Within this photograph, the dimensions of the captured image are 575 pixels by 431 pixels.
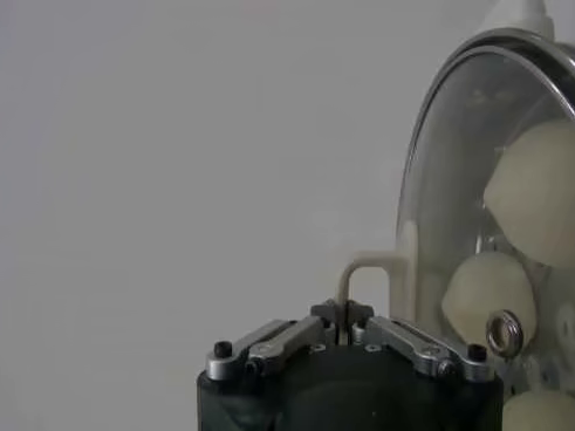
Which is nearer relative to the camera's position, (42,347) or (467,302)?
(467,302)

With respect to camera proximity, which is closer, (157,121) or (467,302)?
(467,302)

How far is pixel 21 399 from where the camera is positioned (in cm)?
55.5

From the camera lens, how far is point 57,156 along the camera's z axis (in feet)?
1.85

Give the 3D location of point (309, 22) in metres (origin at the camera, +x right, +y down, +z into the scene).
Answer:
(0.034, -0.288, 0.574)

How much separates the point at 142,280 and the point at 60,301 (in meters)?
0.12

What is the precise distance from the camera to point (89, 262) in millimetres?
559

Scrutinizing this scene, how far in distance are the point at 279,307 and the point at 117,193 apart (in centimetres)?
27.9

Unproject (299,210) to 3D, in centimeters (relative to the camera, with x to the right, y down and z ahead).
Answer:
(1.8, -0.8, 55.7)

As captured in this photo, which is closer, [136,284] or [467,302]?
[467,302]

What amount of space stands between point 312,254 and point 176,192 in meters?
0.21

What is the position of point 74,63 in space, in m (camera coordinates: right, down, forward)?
(-0.302, -0.216, 0.570)

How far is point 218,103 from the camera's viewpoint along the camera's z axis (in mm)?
568

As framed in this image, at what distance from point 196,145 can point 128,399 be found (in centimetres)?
36.8

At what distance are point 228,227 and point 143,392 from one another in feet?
0.85

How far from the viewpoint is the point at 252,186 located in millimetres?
560

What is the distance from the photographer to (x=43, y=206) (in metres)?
0.56

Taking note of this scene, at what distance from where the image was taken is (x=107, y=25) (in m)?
0.57

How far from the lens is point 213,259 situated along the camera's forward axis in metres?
0.56

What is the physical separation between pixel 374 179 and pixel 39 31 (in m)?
0.52

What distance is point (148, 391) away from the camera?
55.0cm
